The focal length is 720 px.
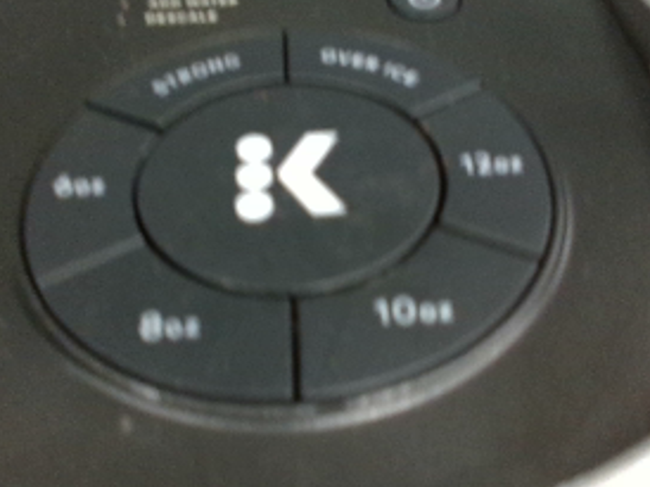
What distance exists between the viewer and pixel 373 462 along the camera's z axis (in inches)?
2.70

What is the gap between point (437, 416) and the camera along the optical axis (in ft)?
0.235

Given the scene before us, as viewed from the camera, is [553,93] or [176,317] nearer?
[176,317]

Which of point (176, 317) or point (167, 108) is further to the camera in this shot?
point (167, 108)

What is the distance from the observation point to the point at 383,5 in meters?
0.121

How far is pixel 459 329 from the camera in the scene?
7.8cm

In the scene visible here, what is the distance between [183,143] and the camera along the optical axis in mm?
98

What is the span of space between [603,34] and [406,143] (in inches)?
1.65

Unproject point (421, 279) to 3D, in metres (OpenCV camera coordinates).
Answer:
(0.011, 0.004, 0.083)

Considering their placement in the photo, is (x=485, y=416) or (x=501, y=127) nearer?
(x=485, y=416)

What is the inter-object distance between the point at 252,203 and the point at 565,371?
0.137ft

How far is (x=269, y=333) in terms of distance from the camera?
7.8 centimetres

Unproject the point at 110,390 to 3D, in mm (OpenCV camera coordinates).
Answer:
(-22, 15, 74)

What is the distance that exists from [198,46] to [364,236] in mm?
46

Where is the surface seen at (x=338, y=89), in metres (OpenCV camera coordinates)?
(0.002, -0.022, 0.105)

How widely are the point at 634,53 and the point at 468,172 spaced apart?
3.9 cm

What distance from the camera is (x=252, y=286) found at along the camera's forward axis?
0.270ft

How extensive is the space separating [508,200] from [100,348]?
0.051m

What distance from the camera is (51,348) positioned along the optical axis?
78 mm

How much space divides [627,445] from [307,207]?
0.145 feet

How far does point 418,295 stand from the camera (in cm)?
8.1
